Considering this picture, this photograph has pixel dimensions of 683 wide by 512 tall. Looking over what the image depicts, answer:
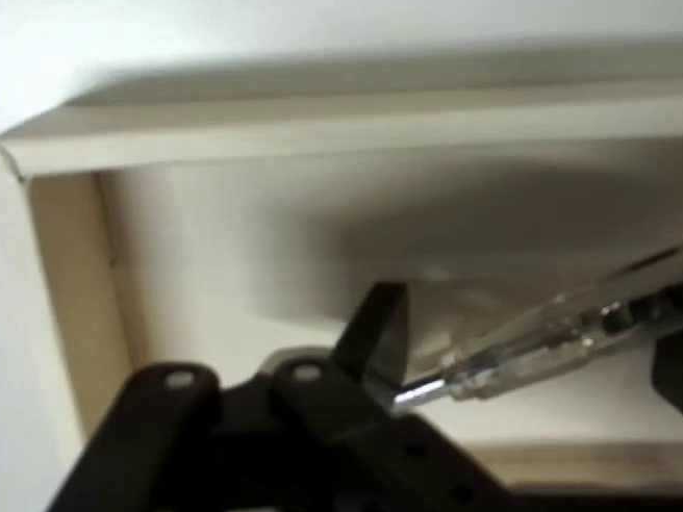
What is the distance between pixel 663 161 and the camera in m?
0.14

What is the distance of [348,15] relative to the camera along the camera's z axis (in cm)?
13.8

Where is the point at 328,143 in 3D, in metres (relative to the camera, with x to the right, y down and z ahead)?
(-0.002, -0.018, 0.124)

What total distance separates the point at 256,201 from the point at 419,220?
33 mm

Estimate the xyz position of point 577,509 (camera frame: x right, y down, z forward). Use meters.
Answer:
(0.029, 0.031, 0.092)

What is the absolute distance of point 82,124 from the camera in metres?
0.14

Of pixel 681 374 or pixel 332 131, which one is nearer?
pixel 332 131

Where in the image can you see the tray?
[348,122]

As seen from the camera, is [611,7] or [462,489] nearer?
[462,489]

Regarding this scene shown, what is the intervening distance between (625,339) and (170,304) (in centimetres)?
9.3

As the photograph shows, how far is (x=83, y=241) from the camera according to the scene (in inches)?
5.97

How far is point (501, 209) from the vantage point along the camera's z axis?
5.91 inches

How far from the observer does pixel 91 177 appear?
0.15 meters

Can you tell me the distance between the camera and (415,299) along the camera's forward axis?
160mm

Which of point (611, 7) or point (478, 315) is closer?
point (611, 7)

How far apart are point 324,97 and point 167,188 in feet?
0.12

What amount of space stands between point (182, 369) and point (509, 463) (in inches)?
3.52

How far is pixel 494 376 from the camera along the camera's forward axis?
0.14 meters
